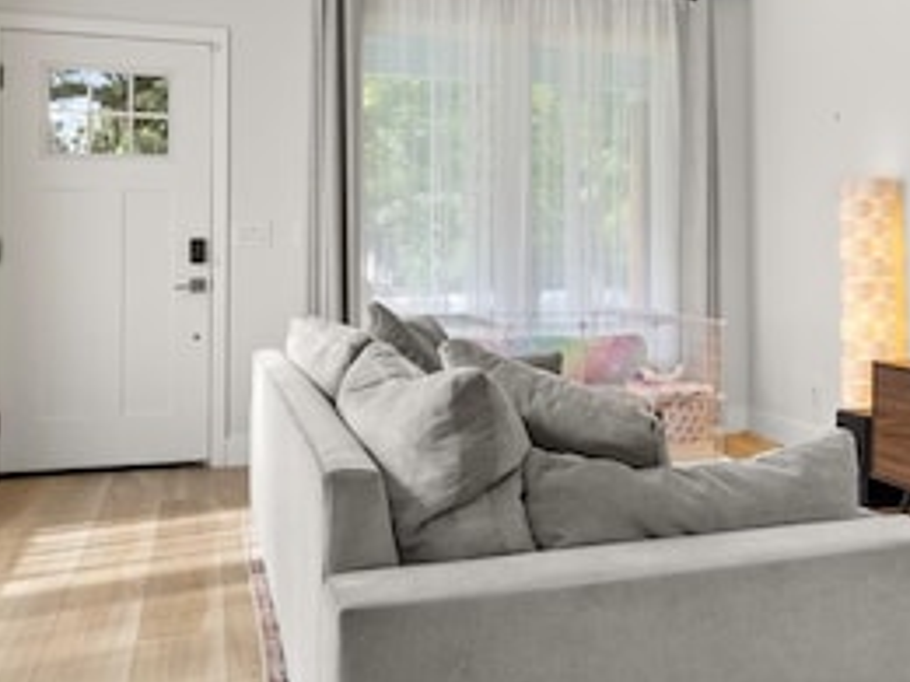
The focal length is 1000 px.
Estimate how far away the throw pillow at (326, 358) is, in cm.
257.6
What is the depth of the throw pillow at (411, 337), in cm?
277.0
